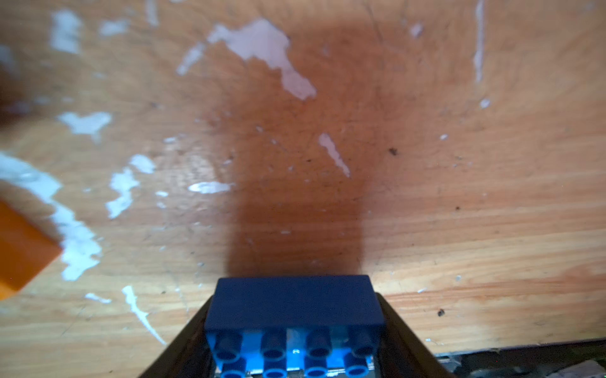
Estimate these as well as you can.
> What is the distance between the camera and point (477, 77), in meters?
About 0.067 meters.
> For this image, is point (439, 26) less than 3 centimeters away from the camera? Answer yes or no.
No
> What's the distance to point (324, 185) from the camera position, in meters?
I'd say 0.082 meters.
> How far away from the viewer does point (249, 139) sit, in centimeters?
Depth: 7.2 centimeters.
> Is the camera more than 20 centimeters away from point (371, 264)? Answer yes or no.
No
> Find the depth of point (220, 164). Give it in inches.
I'd estimate 3.0 inches.
